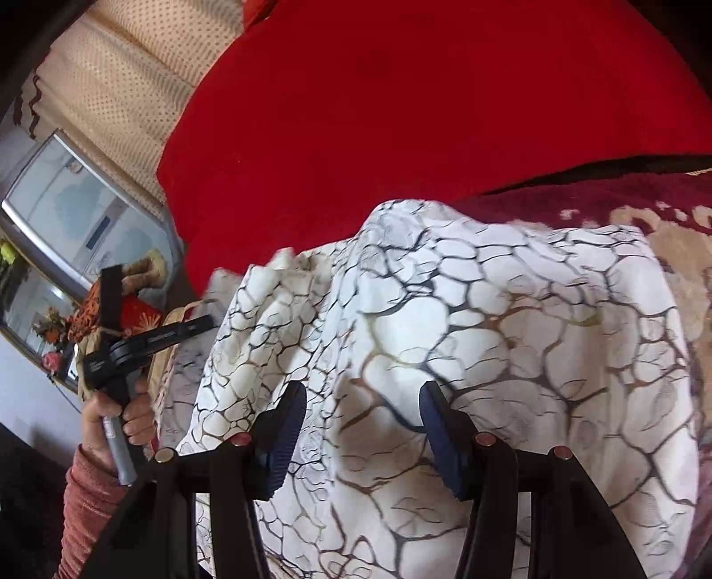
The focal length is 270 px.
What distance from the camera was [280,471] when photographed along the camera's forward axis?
0.255 ft

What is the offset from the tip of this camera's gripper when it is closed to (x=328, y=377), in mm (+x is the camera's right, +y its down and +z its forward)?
(-23, 6, 50)

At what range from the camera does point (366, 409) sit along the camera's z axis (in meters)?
0.128

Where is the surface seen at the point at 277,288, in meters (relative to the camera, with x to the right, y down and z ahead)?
(-0.078, -0.024, 0.248)

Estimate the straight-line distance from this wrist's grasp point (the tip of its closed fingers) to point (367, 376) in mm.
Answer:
7

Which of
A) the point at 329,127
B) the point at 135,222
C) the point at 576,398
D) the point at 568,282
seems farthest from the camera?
the point at 135,222

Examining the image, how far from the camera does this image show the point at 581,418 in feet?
0.255

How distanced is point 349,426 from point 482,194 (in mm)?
274

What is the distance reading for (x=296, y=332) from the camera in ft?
0.791

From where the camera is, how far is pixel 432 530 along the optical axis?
0.289 feet

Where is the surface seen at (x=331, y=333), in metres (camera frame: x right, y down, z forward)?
(-0.021, 0.014, 0.198)

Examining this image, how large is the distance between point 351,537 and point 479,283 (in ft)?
0.478

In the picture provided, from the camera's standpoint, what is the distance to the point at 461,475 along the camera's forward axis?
67 millimetres

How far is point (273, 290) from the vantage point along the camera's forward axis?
0.808 feet

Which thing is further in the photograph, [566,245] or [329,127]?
[329,127]

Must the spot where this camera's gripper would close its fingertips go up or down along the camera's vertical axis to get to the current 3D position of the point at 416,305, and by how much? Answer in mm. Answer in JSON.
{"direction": "up", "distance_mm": 41}

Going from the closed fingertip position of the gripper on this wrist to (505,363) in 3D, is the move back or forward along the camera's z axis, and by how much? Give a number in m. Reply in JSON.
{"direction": "back", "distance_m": 0.019}

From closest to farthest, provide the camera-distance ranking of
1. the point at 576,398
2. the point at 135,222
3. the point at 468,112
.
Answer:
1. the point at 576,398
2. the point at 468,112
3. the point at 135,222

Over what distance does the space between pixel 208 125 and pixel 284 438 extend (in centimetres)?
68.8

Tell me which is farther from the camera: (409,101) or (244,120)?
(244,120)

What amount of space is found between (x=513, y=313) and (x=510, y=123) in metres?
0.239

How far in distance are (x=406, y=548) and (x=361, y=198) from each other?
0.375m

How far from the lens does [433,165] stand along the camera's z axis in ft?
0.927

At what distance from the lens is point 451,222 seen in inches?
6.82

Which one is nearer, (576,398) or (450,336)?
(576,398)

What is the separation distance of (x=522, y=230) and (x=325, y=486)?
0.646ft

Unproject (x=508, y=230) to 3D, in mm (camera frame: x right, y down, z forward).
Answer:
(96, -54, 154)
